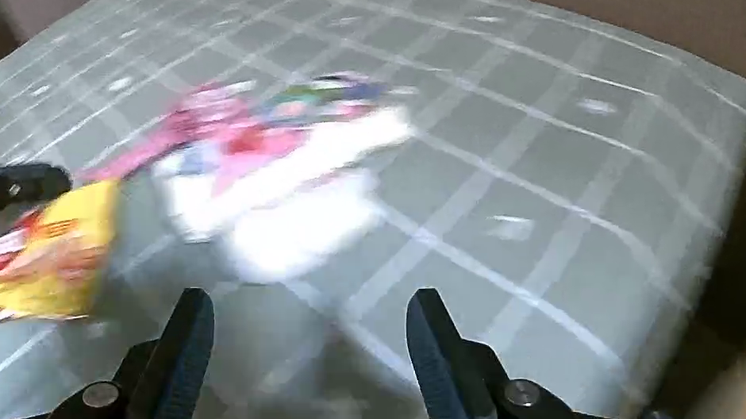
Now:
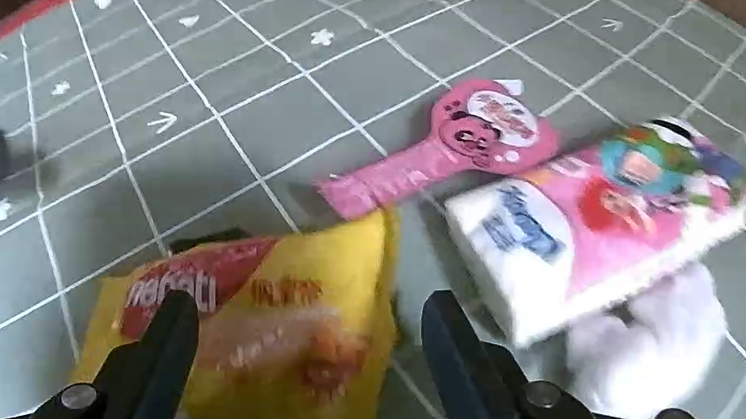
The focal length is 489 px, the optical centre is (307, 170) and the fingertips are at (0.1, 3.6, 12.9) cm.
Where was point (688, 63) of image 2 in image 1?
[404, 31]
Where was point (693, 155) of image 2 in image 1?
[347, 92]
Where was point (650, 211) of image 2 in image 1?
[280, 134]
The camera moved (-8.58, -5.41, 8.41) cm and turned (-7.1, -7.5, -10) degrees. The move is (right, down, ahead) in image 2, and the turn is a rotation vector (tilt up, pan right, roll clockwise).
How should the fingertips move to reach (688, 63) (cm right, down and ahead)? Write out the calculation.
In image 1: (404, 31)
Lens distortion: too large to triangulate
Estimated depth ~ 20.3 cm
Right of the camera ~ 20.9 cm
Down from the camera ~ -5.9 cm
From the fingertips = (right, down, depth) - fingertips = (20.9, -5.9, 20.3) - (0.1, 3.6, 12.9) = (20.8, -9.5, 7.4) cm
Is that point where the fingertips would close? no
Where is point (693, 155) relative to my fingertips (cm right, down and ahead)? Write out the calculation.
In image 1: (347, 92)
Lens distortion: too large to triangulate
Estimated depth ~ 13.5 cm
Right of the camera ~ 13.8 cm
Down from the camera ~ -0.5 cm
From the fingertips = (right, down, depth) - fingertips = (13.8, -0.5, 13.5) - (0.1, 3.6, 12.9) = (13.7, -4.1, 0.6) cm
Is that point where the fingertips would close? no
